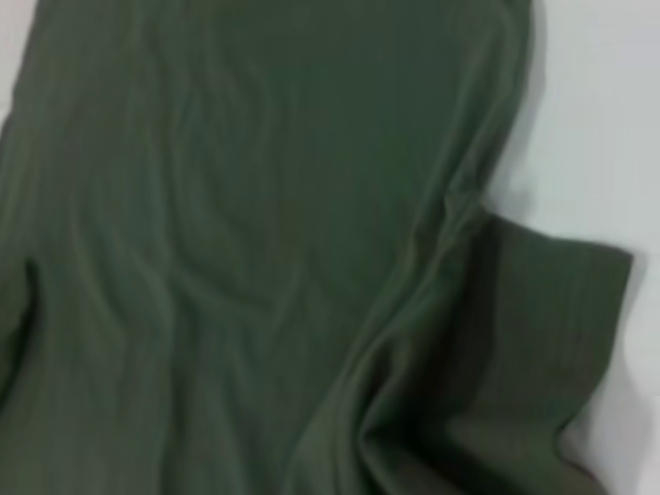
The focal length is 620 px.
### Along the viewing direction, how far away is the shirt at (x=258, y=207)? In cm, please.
Approximately 39.2 centimetres

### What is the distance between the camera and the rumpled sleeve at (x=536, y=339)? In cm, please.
Approximately 27.1 centimetres

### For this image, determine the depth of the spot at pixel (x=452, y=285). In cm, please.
Approximately 28.4 centimetres

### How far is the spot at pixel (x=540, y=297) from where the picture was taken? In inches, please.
Approximately 10.8 inches

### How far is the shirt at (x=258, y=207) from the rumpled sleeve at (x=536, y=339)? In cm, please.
Approximately 19.3 centimetres

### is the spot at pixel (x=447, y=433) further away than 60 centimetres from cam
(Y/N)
N

